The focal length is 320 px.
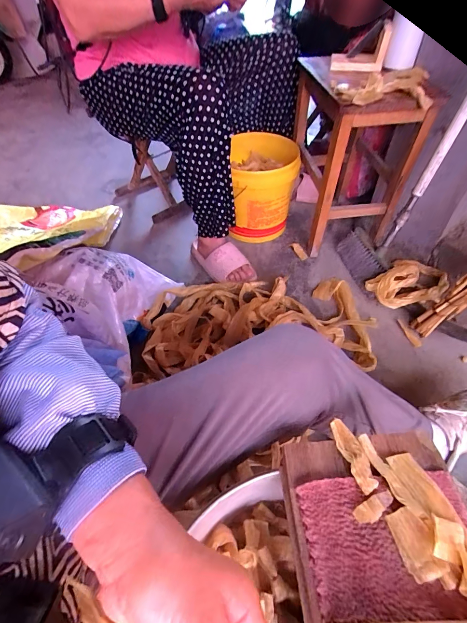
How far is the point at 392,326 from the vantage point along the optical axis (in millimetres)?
799

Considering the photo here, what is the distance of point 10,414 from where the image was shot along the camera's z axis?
0.22 meters

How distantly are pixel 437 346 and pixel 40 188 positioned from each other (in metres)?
1.49

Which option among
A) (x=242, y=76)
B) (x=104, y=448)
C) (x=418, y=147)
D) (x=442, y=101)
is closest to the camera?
(x=104, y=448)

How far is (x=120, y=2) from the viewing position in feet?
1.92

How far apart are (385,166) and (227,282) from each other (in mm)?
598

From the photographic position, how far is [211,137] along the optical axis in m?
0.68

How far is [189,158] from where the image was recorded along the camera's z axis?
0.72 metres

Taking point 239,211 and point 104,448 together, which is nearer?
point 104,448

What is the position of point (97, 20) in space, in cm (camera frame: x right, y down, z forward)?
(-26.7, -57.0, 62.1)

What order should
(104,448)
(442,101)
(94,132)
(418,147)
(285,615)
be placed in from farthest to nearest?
(94,132) > (418,147) > (442,101) > (285,615) > (104,448)

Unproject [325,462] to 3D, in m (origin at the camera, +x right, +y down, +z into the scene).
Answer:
(0.093, 0.152, 0.319)

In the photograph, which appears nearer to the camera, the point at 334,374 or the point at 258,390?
the point at 258,390

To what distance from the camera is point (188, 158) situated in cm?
72.1

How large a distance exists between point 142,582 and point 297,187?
1168 mm

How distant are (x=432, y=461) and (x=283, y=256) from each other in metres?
0.76

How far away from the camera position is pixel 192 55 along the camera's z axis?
0.82 m

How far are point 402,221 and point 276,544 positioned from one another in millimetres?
758

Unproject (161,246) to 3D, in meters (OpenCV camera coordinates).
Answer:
(-0.231, -0.209, 1.022)

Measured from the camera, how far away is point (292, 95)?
917 mm

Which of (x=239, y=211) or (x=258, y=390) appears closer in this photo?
(x=258, y=390)

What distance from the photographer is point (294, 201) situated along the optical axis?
1.14 metres

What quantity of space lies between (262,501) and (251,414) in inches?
5.43
